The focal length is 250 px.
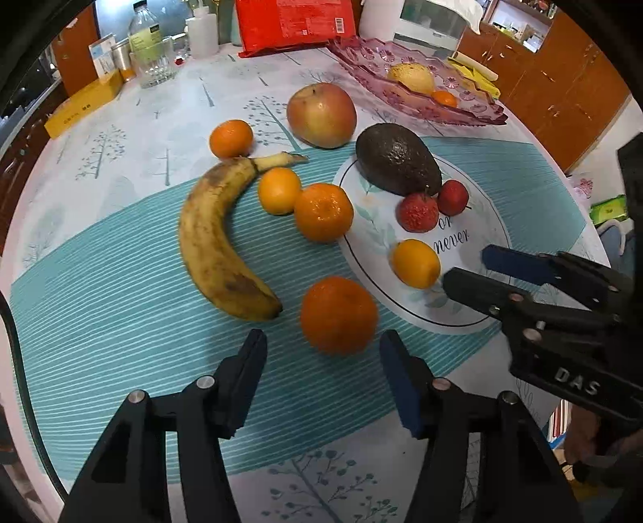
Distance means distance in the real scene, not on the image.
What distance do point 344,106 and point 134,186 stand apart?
21.4 cm

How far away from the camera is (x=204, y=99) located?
246 mm

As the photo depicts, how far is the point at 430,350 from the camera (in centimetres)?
15.9

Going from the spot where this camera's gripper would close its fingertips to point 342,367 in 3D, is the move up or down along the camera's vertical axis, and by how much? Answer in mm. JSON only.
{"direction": "down", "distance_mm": 25}

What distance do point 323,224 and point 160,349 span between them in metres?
0.137

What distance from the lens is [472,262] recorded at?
19.4cm

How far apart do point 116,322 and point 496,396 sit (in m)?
0.305

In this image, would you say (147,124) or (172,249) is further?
(147,124)

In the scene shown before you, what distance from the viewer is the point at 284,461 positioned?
12.0 centimetres

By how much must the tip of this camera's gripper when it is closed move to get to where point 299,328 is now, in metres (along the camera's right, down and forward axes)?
(-0.013, 0.001, 0.024)

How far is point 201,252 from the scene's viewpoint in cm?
13.4

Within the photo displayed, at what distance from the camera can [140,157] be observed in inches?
7.71

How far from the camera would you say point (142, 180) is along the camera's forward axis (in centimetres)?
18.4

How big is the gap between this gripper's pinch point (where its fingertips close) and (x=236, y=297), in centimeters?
5.0

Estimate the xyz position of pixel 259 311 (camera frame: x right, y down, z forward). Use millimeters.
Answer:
(-34, 22, 134)

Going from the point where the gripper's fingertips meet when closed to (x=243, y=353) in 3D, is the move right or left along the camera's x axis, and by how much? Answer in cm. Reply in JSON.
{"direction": "left", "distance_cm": 3.0}

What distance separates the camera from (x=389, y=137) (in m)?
0.172

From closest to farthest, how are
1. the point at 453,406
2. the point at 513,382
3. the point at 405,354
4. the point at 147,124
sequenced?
the point at 453,406
the point at 405,354
the point at 513,382
the point at 147,124

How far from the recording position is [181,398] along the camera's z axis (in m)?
0.064

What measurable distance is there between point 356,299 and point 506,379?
6.50 inches

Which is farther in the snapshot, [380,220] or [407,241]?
[380,220]

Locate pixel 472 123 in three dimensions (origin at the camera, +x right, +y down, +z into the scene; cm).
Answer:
(17.8, -17.4, 20.9)

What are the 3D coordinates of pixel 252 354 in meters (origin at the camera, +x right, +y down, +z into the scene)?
(-0.027, 0.033, 0.093)

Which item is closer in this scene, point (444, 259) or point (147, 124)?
point (444, 259)

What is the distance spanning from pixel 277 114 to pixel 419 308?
0.824 feet

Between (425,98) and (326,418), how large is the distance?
0.935 ft

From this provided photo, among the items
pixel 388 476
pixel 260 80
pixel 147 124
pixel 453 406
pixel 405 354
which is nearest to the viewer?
pixel 453 406
